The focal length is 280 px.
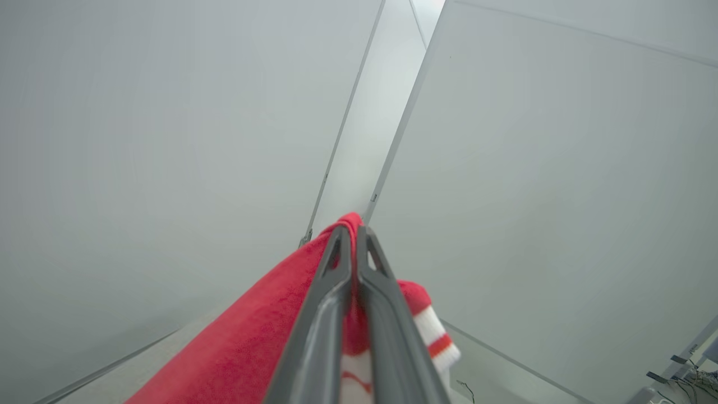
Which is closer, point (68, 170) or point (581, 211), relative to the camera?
point (68, 170)

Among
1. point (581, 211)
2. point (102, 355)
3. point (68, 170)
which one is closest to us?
point (68, 170)

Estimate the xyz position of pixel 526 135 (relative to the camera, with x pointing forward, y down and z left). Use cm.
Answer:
(69.1, -20.5, -43.1)

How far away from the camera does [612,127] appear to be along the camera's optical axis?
2.043 feet

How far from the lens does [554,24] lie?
0.658 m

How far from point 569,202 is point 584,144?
0.476ft

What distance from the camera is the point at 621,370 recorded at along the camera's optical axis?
643 millimetres

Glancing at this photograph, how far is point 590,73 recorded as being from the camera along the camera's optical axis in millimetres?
635

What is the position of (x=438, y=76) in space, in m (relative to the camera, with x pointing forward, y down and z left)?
(0.775, -0.399, -0.229)

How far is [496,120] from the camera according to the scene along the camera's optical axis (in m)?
0.717

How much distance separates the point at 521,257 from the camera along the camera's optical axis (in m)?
0.710

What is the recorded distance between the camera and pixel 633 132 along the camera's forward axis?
610 mm

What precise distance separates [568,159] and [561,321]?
1.369 ft

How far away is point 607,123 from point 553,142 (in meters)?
0.123

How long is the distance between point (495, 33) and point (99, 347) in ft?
3.917

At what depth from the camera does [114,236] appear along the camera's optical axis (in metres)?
0.479

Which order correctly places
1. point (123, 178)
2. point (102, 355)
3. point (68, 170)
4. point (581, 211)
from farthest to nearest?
1. point (581, 211)
2. point (102, 355)
3. point (123, 178)
4. point (68, 170)

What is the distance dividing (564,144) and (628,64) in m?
0.235

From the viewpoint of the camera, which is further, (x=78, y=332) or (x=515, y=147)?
(x=515, y=147)

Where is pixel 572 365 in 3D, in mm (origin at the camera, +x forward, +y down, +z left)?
(685, 396, -561)

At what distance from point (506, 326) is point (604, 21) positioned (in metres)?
0.819

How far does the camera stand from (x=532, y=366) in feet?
2.381

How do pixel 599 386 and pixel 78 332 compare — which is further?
pixel 599 386
